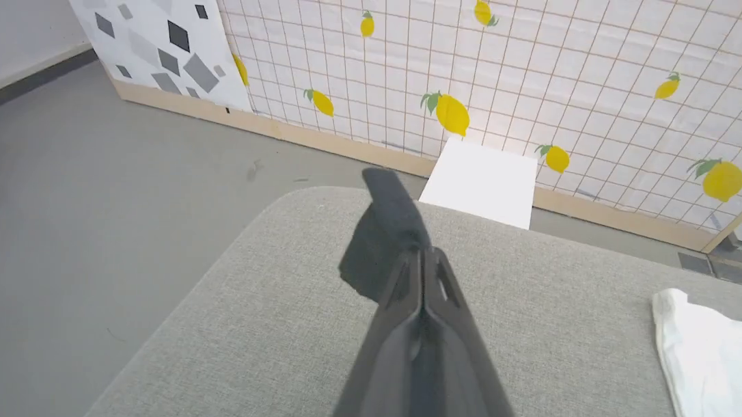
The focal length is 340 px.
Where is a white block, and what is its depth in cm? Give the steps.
Location: (482, 180)
Opposite edges: (434, 168), (533, 194)
Span in the image = sqrt((533 - 434)^2 + (194 - 168)^2) = 102 px
Real span ≈ 22.1 cm
Depth = focal length * real span / span in the image = 340 * 22.1 / 102 = 73.7 cm
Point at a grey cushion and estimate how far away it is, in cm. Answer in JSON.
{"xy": [208, 415], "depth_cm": 21.9}
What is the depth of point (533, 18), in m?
0.600
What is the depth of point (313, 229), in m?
0.341
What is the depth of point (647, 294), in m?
0.297
